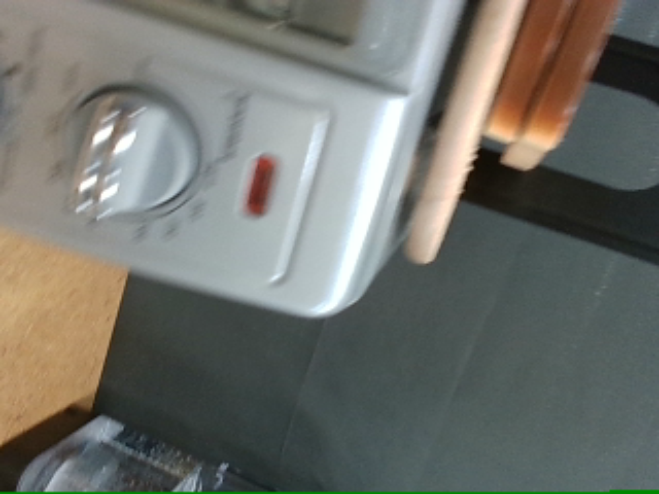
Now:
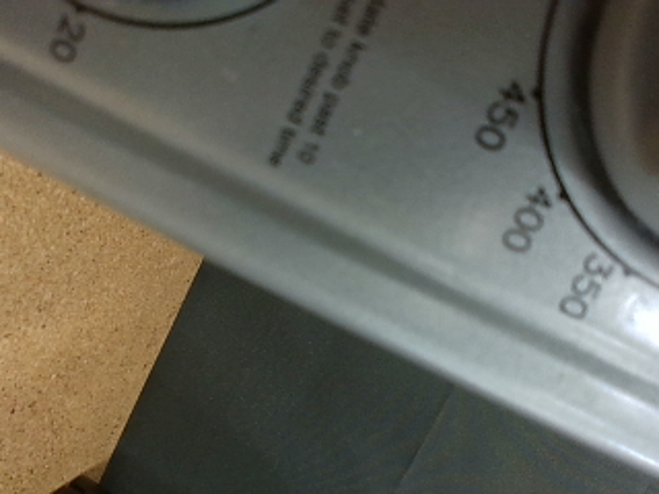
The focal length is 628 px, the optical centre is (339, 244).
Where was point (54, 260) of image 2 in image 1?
[9, 248]
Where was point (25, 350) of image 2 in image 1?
[4, 308]
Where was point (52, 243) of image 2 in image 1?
[5, 235]
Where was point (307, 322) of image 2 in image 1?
hidden
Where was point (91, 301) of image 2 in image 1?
[46, 273]
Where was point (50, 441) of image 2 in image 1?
[40, 375]
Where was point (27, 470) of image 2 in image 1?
[26, 397]
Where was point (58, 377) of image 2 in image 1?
[35, 327]
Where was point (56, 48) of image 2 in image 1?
out of view
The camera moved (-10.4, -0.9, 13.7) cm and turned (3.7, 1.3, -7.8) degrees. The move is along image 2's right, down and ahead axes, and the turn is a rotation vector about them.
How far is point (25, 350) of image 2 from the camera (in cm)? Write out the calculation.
Same point in image 1: (4, 308)
Lens distortion: small
Without the rotation = (4, 308) rotated by (-3.7, -1.3, 7.8) degrees = (-25, 302)
Shift in x = -25 - 25 = -50 px
Pixels from centre = -25 - 339 = -364 px
Depth = (focal length · move right - pixels from centre · move ahead) / shift = (628 · (-10.4) - (-364) · 13.7) / (-50) = (-6531.2 - (-4986.8)) / (-50) = -1544.4 / (-50) = 30.9 cm
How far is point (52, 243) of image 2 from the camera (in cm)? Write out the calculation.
Same point in image 1: (5, 235)
Lens distortion: small
Without the rotation = (5, 235) rotated by (-3.7, -1.3, 7.8) degrees = (-11, 229)
Shift in x = -11 - 52 = -63 px
Pixels from centre = -11 - 339 = -350 px
Depth = (focal length · move right - pixels from centre · move ahead) / shift = (628 · (-10.4) - (-350) · 13.7) / (-63) = (-6531.2 - (-4795)) / (-63) = -1736.2 / (-63) = 27.6 cm
